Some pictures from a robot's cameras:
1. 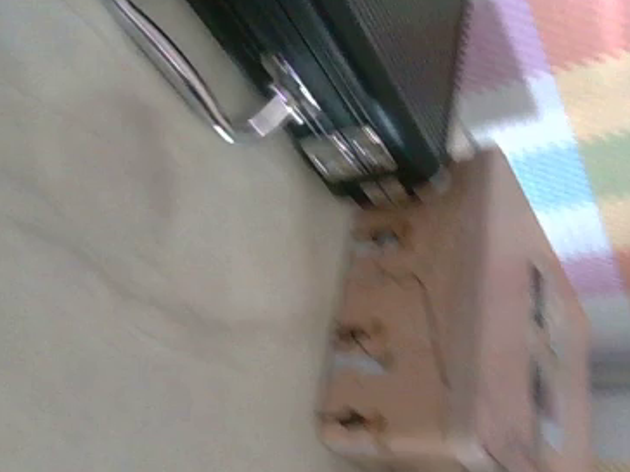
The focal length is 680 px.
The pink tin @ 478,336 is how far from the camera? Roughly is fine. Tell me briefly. Around 33cm.
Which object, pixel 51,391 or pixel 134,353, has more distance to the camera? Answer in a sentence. Pixel 134,353 is farther.
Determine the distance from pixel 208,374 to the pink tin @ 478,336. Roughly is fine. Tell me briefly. Just about 13cm.
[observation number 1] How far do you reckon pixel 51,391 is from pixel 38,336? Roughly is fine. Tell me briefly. Estimated: 2cm.
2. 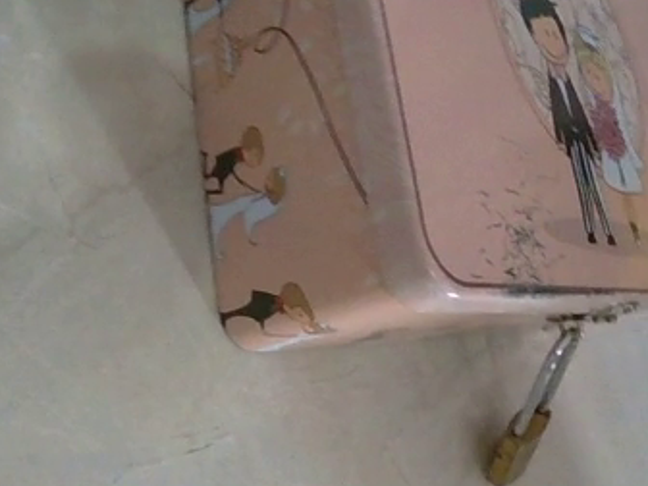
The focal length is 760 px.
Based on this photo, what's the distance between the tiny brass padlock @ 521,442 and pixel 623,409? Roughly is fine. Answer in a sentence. My estimate is 14cm.
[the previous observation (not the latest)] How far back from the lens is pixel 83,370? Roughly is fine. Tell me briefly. Roughly 23cm from the viewpoint.
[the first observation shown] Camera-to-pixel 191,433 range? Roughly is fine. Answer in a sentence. I'd say 27cm.
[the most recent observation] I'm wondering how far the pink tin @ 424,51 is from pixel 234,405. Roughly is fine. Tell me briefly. Straight line: 12cm.
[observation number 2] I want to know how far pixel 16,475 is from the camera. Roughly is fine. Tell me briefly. 19cm from the camera.
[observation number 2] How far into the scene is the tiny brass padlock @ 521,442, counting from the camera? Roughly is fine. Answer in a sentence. The camera is 30cm from the tiny brass padlock @ 521,442.
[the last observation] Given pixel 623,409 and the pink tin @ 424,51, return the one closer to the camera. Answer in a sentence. Pretty sure it's the pink tin @ 424,51.
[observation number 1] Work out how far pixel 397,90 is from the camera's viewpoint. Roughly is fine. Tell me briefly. Depth: 32cm.
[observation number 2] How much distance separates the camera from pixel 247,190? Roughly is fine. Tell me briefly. Approximately 23cm.
